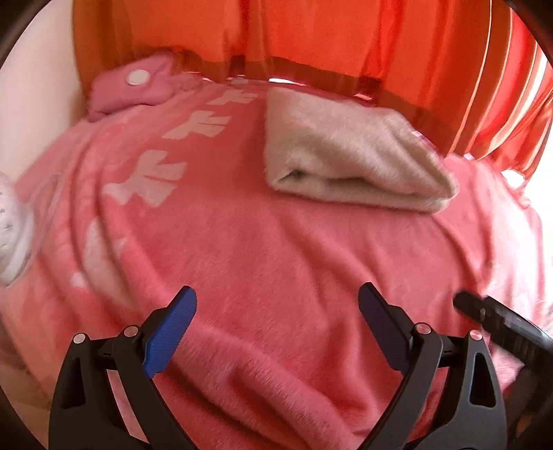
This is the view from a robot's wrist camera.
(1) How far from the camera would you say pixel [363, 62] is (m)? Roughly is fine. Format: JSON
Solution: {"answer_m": 0.35}
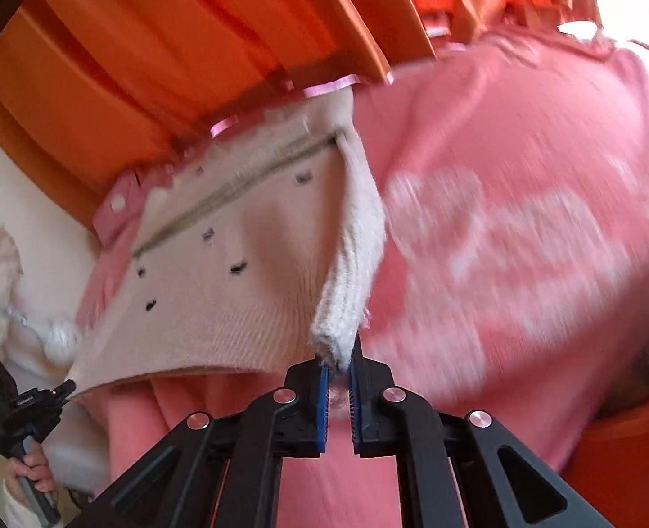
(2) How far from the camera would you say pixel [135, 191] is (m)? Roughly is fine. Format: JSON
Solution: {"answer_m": 0.62}
